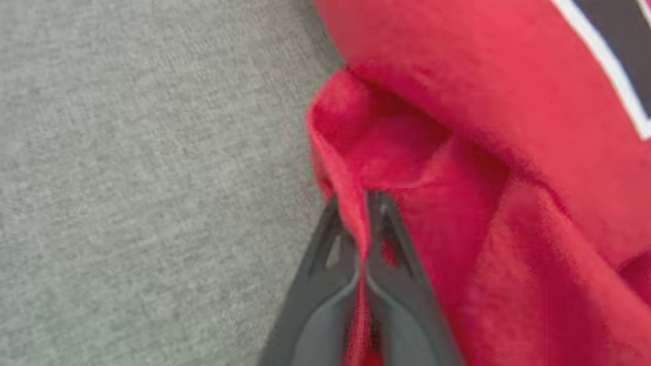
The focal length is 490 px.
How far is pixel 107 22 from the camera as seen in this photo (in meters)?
0.138

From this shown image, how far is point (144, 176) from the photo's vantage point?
0.384 feet

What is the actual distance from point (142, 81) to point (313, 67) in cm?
4.6

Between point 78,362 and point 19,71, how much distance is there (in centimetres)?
7.7

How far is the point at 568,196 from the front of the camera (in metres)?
0.081

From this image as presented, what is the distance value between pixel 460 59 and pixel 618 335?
54 millimetres

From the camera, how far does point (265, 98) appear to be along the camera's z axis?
0.431ft

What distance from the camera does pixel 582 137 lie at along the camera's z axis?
8.3cm

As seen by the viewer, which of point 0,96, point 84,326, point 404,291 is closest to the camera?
point 404,291

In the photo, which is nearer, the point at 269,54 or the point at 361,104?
the point at 361,104

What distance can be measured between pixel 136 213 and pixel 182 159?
0.017 meters

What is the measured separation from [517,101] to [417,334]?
0.145 feet

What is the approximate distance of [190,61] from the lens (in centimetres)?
13.4

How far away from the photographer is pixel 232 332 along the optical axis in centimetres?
10.5

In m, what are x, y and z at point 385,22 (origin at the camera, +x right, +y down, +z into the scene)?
(0.013, -0.034, 0.101)

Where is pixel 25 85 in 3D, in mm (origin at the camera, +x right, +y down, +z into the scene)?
(-76, -25, 125)

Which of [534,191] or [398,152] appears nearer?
[534,191]

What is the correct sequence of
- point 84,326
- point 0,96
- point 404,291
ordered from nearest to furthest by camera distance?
point 404,291 → point 84,326 → point 0,96

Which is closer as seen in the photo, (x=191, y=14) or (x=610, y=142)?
(x=610, y=142)

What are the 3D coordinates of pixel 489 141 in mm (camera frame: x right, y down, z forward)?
(29, -7, 86)

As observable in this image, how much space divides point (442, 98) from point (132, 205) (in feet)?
0.240

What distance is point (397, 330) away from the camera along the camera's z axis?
6.9 cm

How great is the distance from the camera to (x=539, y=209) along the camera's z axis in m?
0.080
